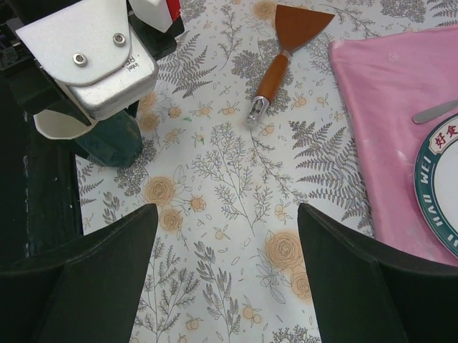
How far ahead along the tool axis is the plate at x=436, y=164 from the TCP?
Estimated 5.1 inches.
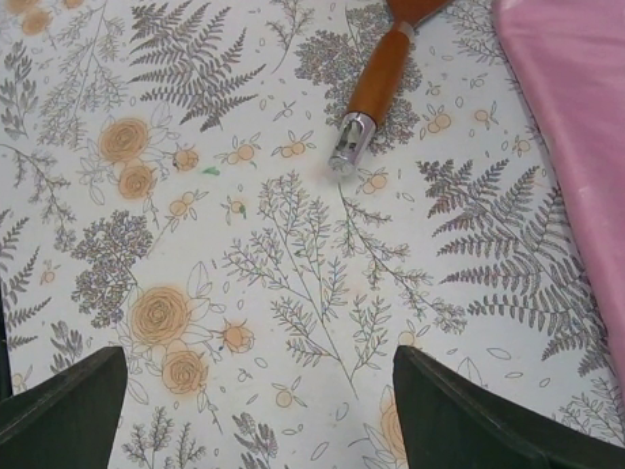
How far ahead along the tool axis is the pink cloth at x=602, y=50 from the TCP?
Estimated 9.7 inches.
